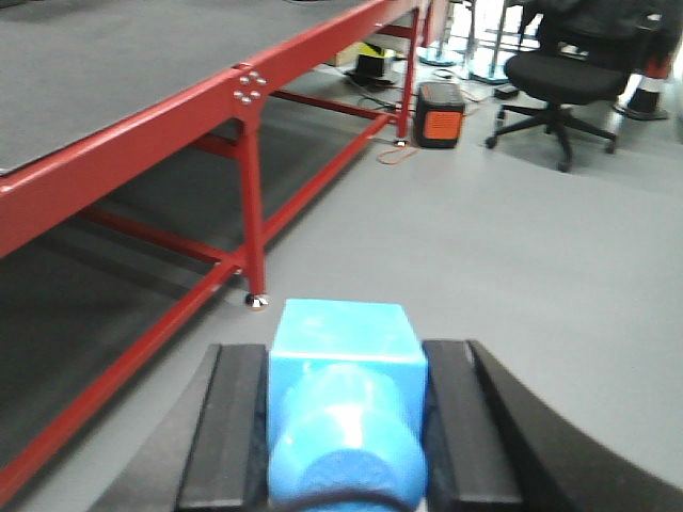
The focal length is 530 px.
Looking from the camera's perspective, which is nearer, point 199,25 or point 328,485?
point 328,485

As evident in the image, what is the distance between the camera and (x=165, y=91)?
1151 mm

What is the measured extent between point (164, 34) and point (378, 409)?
1589 millimetres

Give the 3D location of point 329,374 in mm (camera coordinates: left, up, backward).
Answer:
(2, -25, -97)

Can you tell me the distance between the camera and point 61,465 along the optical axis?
1.268 m

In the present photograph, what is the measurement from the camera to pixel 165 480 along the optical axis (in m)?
0.077

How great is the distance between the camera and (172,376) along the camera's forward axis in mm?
1485

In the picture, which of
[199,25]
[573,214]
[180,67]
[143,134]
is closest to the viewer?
[143,134]

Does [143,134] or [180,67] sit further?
[180,67]

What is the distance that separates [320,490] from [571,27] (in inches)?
114.79

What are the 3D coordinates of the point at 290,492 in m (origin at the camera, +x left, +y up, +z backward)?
(0.008, -0.041, -0.086)

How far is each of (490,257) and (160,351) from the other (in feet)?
3.863

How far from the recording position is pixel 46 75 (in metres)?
1.210

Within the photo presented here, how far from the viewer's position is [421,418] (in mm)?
103

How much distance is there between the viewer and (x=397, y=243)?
2006mm

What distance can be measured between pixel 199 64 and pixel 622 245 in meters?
1.664

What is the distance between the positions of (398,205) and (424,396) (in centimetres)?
214.6

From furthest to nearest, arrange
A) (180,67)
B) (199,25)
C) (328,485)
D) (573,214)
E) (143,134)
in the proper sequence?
(573,214) > (199,25) > (180,67) > (143,134) > (328,485)

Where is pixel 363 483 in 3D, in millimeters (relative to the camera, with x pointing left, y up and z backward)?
(-4, -39, -86)

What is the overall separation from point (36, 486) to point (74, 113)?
851 mm

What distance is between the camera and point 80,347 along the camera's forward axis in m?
1.556

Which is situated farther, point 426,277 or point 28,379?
point 426,277

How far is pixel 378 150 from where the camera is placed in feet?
8.633
